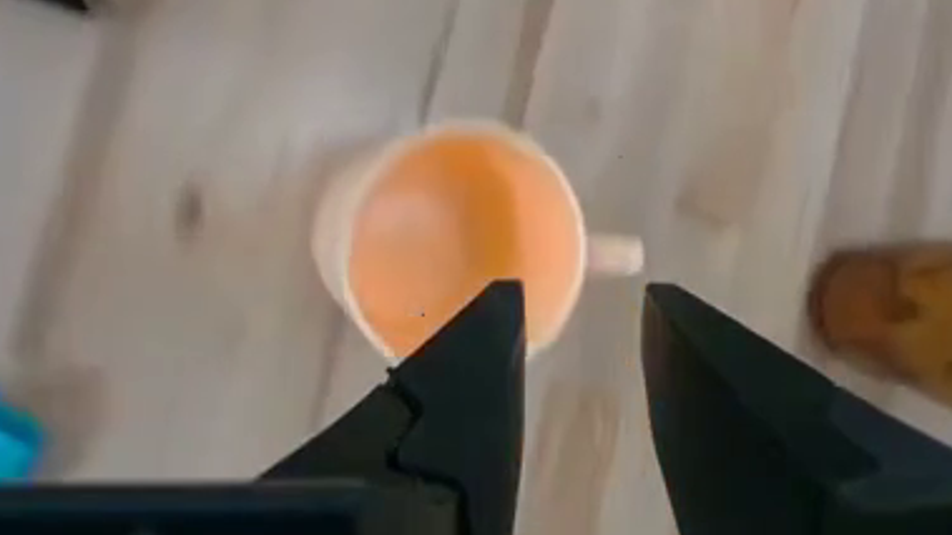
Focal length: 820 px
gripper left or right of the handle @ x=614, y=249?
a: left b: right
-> a: left
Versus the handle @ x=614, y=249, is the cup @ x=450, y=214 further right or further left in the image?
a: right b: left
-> b: left
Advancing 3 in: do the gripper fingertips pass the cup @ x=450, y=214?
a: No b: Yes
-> a: No
